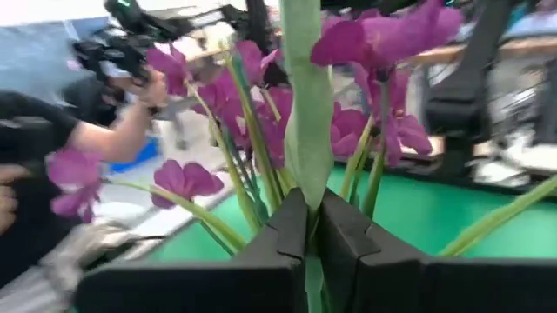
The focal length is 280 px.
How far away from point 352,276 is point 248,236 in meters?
0.412

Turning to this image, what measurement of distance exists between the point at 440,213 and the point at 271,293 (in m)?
0.457

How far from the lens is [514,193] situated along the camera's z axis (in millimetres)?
409

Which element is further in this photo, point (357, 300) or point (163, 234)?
point (163, 234)

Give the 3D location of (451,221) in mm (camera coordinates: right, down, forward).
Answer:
(248, 95, 394)

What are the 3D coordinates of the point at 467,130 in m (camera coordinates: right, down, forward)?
(0.272, -0.033, 0.395)

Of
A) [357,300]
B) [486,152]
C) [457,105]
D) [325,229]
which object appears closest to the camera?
[357,300]

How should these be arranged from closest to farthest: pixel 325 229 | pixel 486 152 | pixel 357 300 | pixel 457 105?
pixel 357 300 < pixel 325 229 < pixel 457 105 < pixel 486 152

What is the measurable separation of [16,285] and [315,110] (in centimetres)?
61.6

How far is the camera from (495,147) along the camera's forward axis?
473 millimetres

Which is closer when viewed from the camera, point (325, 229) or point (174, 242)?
point (325, 229)

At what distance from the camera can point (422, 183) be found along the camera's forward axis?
0.489 meters

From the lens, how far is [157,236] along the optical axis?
49.4 cm

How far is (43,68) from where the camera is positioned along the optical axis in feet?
11.403

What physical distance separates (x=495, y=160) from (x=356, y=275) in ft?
1.775

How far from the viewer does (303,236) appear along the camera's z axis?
2.66 inches

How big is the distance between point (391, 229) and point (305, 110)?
375 millimetres

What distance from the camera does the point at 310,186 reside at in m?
0.088

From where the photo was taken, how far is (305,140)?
0.289 ft

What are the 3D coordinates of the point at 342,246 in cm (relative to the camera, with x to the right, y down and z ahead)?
(1.6, 2.2, 6.8)

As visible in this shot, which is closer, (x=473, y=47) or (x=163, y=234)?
(x=473, y=47)

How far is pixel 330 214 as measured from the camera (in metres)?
0.079

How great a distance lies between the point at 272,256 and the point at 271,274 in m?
0.026
